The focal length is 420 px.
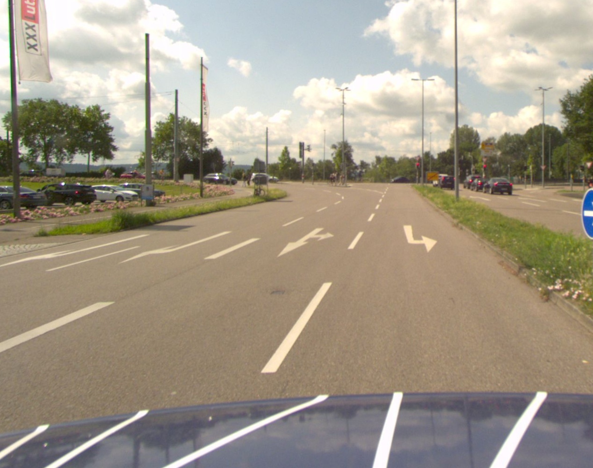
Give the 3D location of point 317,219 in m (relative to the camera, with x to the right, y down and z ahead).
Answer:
(1.03, -0.61, 17.89)

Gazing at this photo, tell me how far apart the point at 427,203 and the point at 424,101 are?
81.6ft

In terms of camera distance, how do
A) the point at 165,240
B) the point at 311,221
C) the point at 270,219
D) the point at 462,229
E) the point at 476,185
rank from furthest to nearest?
the point at 476,185, the point at 270,219, the point at 311,221, the point at 165,240, the point at 462,229

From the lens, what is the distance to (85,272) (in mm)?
10061

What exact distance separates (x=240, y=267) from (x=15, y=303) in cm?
333

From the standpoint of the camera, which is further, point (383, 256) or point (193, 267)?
point (193, 267)

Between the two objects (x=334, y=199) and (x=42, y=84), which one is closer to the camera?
(x=42, y=84)

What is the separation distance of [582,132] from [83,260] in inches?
1340

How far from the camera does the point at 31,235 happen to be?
16102 millimetres

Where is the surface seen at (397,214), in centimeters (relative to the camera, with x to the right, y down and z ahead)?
(446, -81, 1808)

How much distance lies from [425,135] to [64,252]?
126ft

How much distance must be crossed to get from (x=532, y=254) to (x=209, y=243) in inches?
361

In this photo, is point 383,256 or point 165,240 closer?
point 383,256

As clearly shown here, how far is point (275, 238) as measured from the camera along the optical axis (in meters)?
12.9

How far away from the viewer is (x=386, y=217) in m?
17.0

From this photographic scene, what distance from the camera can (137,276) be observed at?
9.00 metres

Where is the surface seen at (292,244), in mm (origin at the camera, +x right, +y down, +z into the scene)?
(11, 245, 11585)

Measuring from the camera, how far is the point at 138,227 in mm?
17623

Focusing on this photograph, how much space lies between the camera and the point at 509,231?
9.95 metres

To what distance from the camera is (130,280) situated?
29.0ft

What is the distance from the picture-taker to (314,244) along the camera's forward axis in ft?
36.9

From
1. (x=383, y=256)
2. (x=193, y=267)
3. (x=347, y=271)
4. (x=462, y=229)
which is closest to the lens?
(x=347, y=271)

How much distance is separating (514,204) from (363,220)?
10.6 metres
